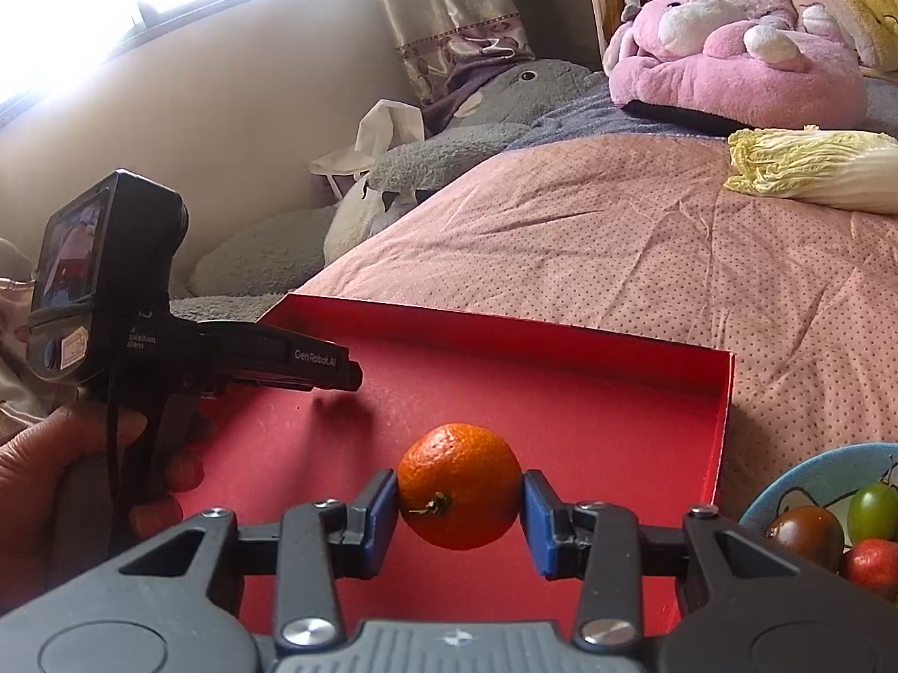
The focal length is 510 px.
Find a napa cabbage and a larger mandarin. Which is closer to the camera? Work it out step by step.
Napa cabbage: at (827, 170), depth ≈ 34.7 cm
Larger mandarin: at (459, 484), depth ≈ 12.8 cm
Comparison: 12.8 < 34.7
Answer: larger mandarin
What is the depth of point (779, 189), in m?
0.390
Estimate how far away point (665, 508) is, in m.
0.221
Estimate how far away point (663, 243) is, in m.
0.387
